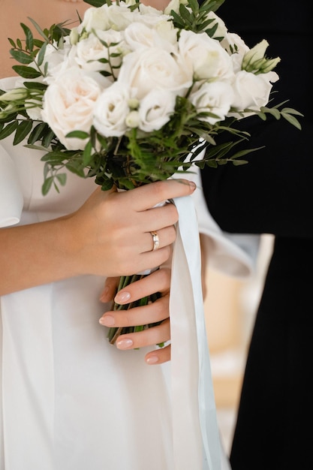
Need to know how long the white rose at pixel (71, 105) is before moving on.
A: 0.021m
B: 0.079m
C: 0.155m
D: 0.040m
Answer: B
What's the straight distance from the white rose at pixel (71, 105) over to the white rose bud at pixel (259, 59)?
A: 0.106m
B: 0.050m
C: 0.223m
Answer: C
